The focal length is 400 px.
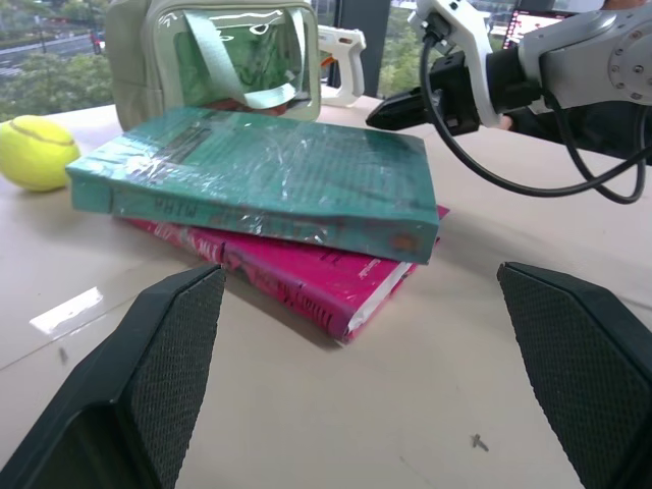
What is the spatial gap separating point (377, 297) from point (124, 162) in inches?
8.01

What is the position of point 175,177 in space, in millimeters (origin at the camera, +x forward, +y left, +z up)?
(274, 103, 48)

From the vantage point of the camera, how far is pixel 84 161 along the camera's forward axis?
0.280m

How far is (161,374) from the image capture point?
0.215ft

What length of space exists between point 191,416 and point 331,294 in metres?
0.147

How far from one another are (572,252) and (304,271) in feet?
0.732

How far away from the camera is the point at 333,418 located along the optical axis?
18.0 cm

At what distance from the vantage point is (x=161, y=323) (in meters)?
0.068

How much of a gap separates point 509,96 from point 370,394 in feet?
0.762

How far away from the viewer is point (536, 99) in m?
0.283

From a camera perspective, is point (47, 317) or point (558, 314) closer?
point (558, 314)

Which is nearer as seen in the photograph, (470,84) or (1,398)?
(1,398)

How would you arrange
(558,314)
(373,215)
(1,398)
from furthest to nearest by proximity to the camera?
(373,215)
(1,398)
(558,314)

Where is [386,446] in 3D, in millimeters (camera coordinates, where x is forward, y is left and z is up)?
(171, -26, -86)

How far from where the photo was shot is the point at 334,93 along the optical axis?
692 millimetres

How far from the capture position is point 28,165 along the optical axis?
330mm

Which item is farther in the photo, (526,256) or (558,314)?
(526,256)

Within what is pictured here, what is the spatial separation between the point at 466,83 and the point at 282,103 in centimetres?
23.3

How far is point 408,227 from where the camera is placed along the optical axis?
0.245 metres

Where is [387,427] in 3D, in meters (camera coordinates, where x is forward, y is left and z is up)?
(0.179, -0.028, -0.081)

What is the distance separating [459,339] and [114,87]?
420mm

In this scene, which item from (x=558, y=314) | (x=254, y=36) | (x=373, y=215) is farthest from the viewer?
(x=254, y=36)

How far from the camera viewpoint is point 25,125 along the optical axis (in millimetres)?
333
